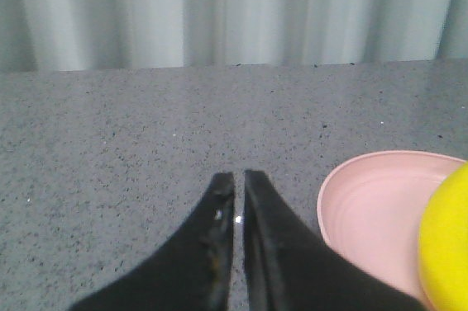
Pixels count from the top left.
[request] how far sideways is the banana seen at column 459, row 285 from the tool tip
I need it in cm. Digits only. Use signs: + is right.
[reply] +12.8
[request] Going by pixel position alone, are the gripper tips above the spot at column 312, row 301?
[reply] yes
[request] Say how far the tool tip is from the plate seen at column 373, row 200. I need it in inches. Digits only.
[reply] 10.4
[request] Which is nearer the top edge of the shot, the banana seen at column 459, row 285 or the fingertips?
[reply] the fingertips
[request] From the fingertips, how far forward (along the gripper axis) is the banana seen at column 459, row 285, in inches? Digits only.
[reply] 3.4
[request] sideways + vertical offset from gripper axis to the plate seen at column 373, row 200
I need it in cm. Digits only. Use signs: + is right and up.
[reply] [+11.8, -12.7]
